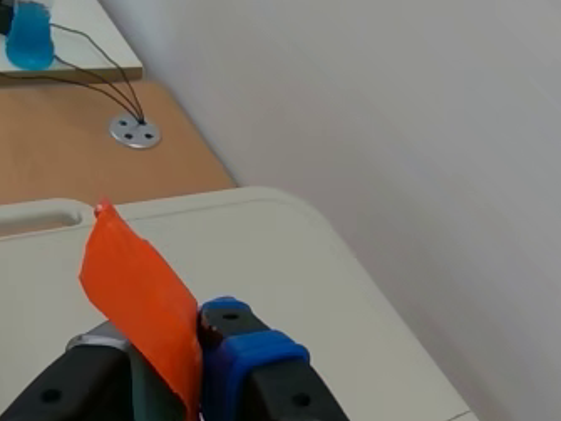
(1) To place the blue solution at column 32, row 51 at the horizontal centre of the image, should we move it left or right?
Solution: right
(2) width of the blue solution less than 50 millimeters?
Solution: No
